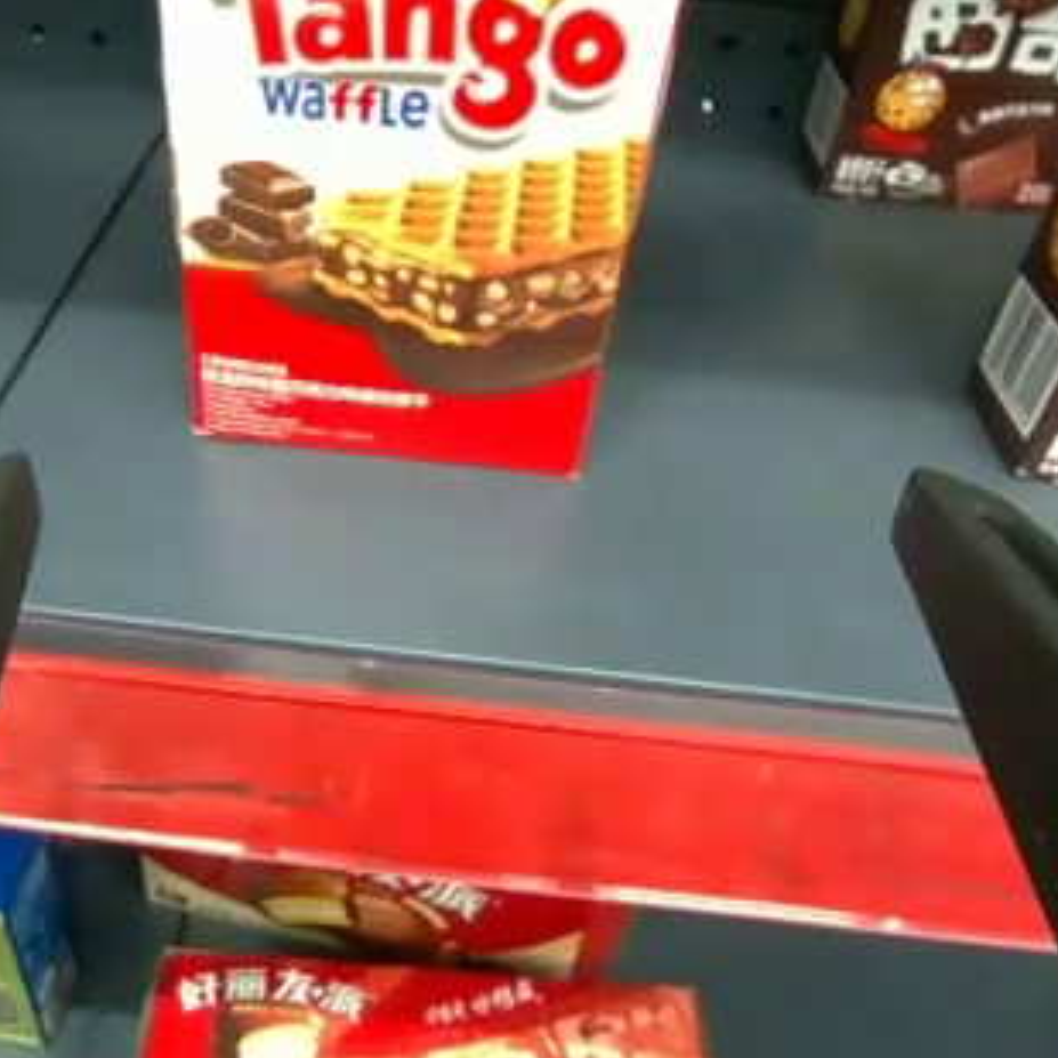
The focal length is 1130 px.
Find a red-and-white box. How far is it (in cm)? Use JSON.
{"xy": [282, 1039], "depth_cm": 47.7}
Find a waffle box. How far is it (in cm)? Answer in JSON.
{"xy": [419, 56], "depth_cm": 21.1}
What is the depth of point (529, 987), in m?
0.49
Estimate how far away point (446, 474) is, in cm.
27.4
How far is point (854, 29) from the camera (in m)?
0.34
